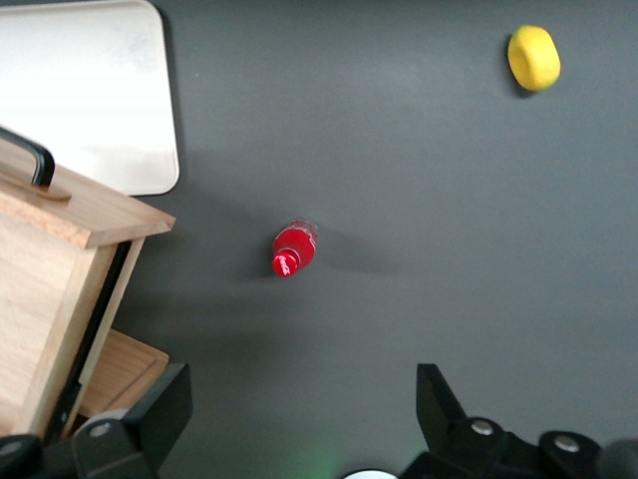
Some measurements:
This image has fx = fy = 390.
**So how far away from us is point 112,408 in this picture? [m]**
Approximately 0.488 meters.

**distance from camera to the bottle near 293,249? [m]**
Approximately 0.428 meters.

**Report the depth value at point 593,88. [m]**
Approximately 0.545 meters.

